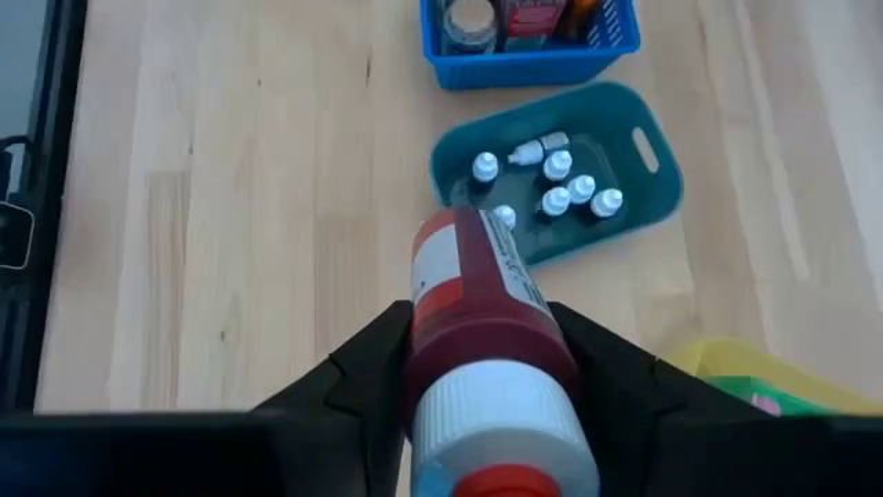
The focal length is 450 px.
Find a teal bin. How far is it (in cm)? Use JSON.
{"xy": [599, 112], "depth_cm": 32.4}
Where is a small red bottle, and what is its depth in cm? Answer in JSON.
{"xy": [483, 316], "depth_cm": 7.8}
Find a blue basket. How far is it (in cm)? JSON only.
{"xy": [553, 66], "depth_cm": 32.9}
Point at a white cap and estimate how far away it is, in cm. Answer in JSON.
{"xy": [609, 199], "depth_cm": 30.0}
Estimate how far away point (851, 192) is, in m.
0.357
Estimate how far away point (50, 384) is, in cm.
30.7
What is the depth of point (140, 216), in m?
0.334
